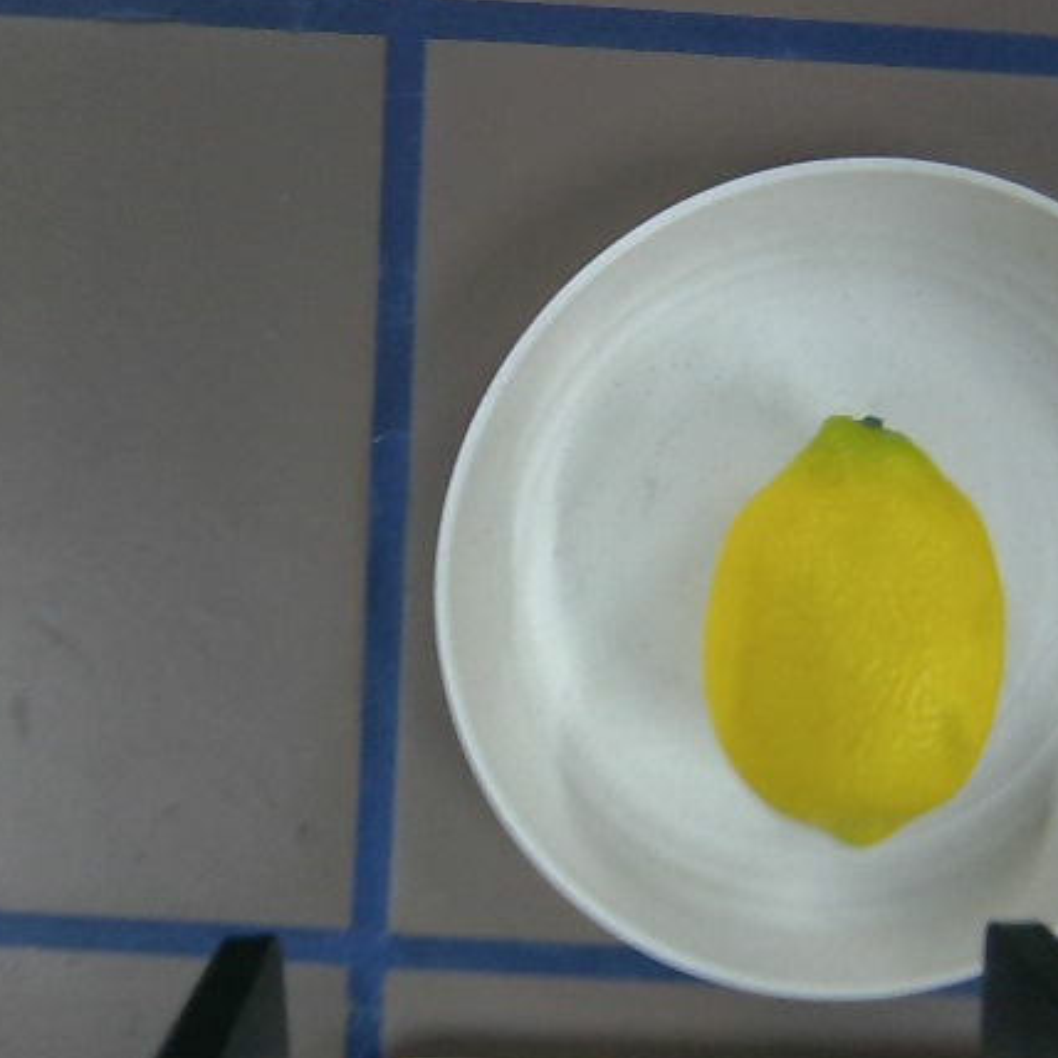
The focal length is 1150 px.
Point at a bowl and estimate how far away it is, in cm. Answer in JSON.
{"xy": [928, 295], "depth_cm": 28.3}
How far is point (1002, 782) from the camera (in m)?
0.30
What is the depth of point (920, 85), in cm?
28.3
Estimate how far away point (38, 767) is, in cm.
30.1
